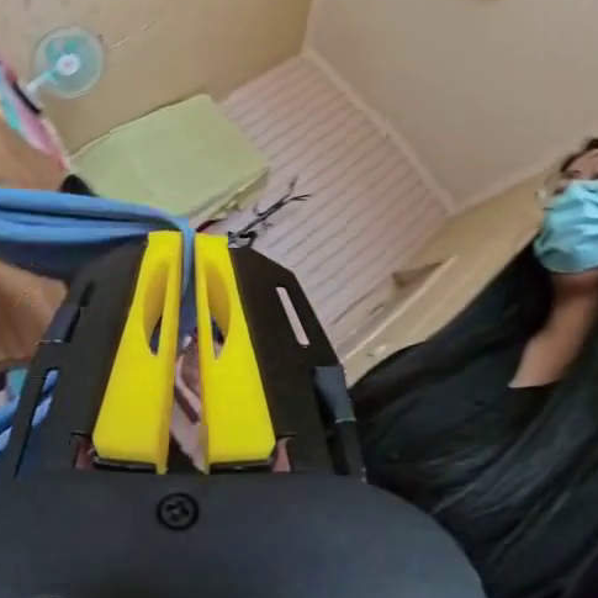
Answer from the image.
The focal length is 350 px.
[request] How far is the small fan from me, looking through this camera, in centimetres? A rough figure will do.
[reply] 116
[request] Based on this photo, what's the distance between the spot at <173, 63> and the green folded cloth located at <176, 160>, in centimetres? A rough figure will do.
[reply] 77
